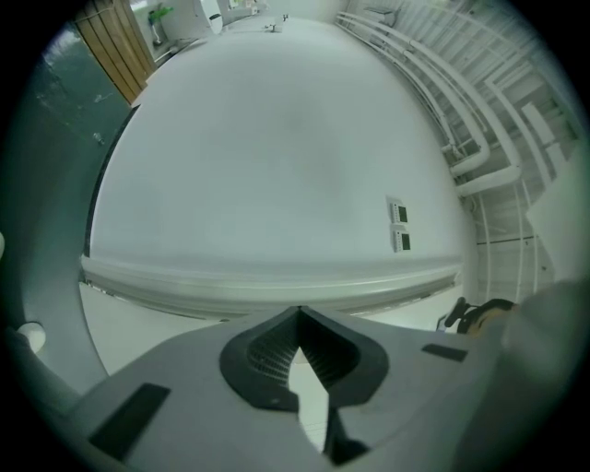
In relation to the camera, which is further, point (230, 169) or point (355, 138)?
point (355, 138)

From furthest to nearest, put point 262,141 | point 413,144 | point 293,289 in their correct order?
point 413,144, point 262,141, point 293,289

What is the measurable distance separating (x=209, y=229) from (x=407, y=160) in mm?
976

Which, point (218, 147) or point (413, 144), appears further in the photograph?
point (413, 144)

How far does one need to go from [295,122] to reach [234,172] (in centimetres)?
35.1

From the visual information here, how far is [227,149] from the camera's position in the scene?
1.438 ft

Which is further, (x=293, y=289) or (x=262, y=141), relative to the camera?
(x=262, y=141)

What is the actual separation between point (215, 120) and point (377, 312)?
3.260 ft

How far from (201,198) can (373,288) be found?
2.185ft

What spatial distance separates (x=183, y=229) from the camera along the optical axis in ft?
1.26

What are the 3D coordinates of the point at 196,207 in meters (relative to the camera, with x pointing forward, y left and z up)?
(0.400, 0.331, 0.100)

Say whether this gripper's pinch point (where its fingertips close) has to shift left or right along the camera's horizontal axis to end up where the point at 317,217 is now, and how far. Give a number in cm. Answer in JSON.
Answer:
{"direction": "right", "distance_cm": 6.3}

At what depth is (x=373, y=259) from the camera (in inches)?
18.48

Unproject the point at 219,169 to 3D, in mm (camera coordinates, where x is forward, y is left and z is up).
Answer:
(427, 270, 243)

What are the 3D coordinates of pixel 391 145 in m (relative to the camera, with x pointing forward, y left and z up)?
(0.575, -0.506, 0.495)

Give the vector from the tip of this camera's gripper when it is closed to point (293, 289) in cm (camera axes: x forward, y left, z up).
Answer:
(28.4, 1.6, -9.7)

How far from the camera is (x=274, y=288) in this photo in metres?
0.39

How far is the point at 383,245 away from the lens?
486 millimetres

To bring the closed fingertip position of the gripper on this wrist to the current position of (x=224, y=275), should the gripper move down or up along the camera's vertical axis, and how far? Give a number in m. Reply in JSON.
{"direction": "down", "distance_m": 0.059}

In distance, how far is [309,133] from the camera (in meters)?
0.50

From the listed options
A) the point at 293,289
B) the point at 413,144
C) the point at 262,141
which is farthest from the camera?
the point at 413,144

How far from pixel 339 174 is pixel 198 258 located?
22.64 inches

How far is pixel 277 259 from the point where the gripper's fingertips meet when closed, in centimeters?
31.6

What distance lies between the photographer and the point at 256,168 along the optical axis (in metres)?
0.45

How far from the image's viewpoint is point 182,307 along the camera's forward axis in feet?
1.07

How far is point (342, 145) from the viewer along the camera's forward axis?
51.7cm

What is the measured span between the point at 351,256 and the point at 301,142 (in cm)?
47.6
